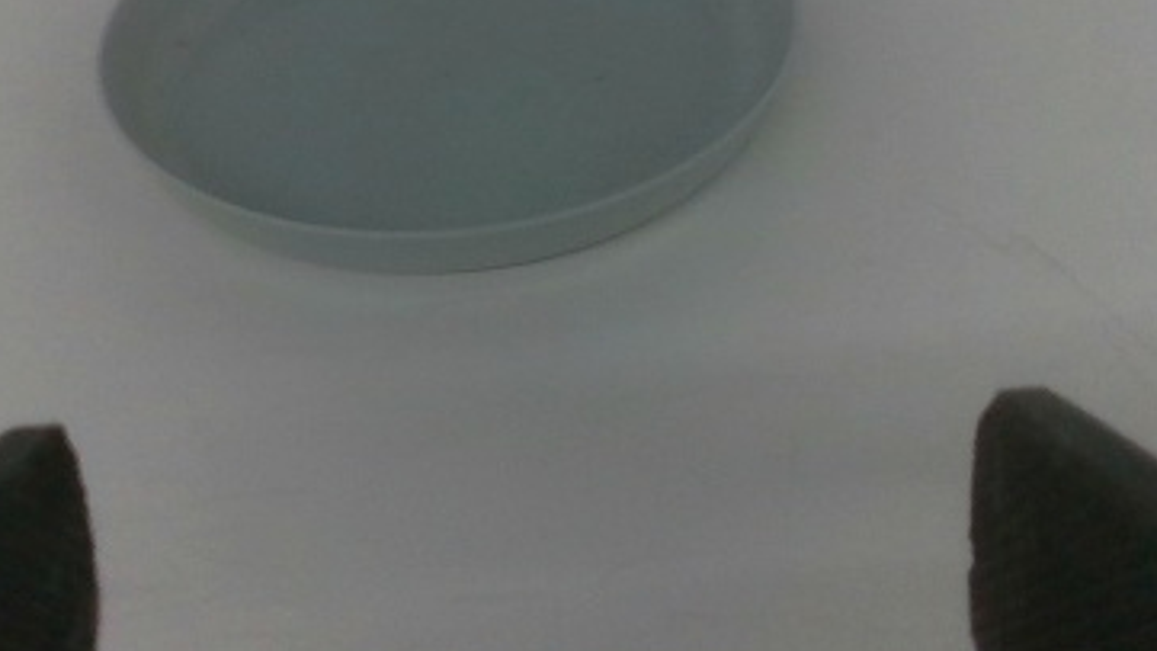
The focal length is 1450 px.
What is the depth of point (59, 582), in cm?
11.0
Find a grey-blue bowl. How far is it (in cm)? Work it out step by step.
Position in the image: (450, 49)
Endpoints: (100, 60), (786, 60)
Span in pixels = 786 - 100 = 686 px
True span ~ 18.2 cm
Depth = focal length * true span / span in pixels = 1450 * 18.2 / 686 = 38.5 cm
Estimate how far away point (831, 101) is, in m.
0.379
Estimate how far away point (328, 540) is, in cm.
27.4
